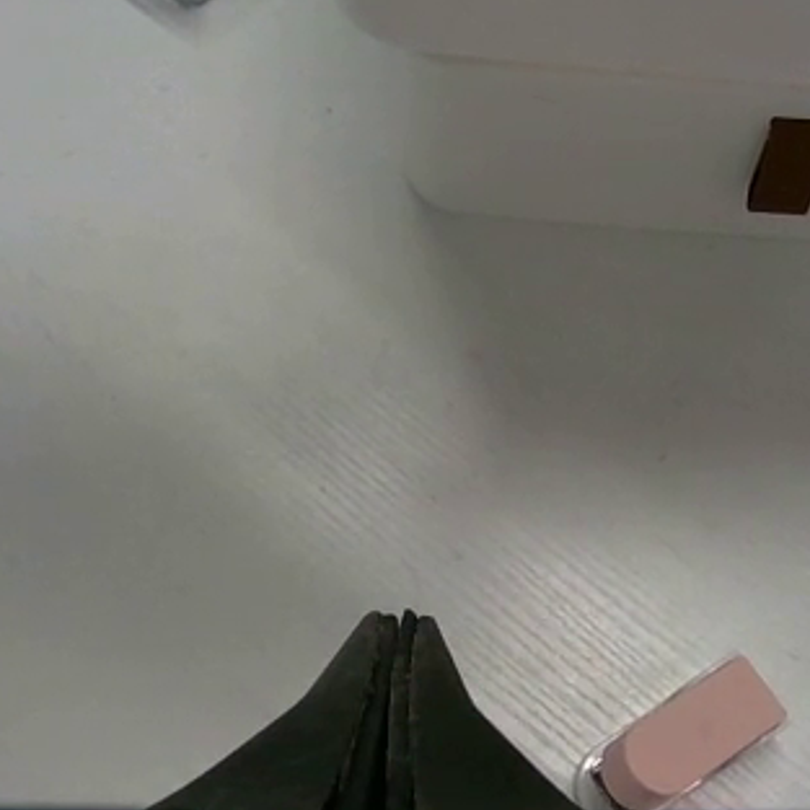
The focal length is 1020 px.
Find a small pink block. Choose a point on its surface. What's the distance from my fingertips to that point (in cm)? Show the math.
Where the fingertips would meet: pixel (400, 640), depth ~ 14.9 cm
Small pink block: pixel (689, 731), depth ~ 27.8 cm
Forward = object depth - fingertip depth = 27.8 - 14.9 = 12.9 cm
Right of the fingertips ~ 7.4 cm
Down from the fingertips ~ 3.9 cm
Straight-line distance = sqrt(forward**2 + right**2 + down**2) = sqrt(12.9**2 + 7.4**2 + 3.9**2) = 15.4 cm
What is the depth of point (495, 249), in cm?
38.7
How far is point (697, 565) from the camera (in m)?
0.341
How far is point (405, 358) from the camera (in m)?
0.372
